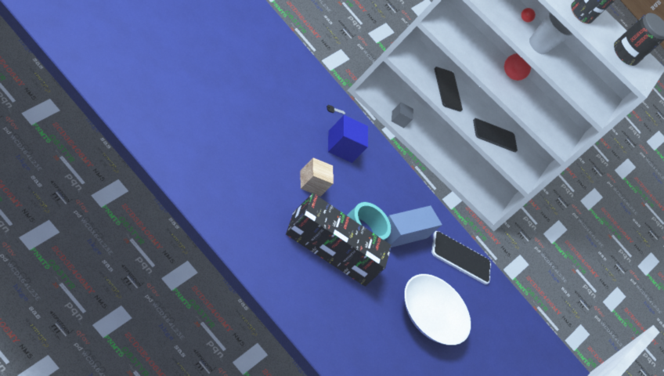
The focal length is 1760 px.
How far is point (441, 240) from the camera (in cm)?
385.8
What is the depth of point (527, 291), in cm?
497.5
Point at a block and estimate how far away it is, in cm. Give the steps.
Pixel: (412, 225)
Opposite edges: (408, 210), (415, 241)
Span in the image = √((415 − 408)² + (241 − 210)²) = 32 px
Actual span ≈ 7.0 cm
Depth = focal length × actual span / span in the image = 1760 × 7.0 / 32 = 385.0 cm
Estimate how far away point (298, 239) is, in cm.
359.6
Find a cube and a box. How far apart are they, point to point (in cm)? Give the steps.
Cube: pixel (348, 139), depth ≈ 378.8 cm
Box: pixel (338, 240), depth ≈ 357.4 cm
Difference in the image plane ≈ 21.2 cm
Depth difference = 378.8 − 357.4 = 21.4 cm
Distance = √(difference in the image plane² + depth difference²) = √(21.2² + 21.4²) = 30.1 cm
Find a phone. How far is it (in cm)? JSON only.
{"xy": [461, 257], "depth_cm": 386.4}
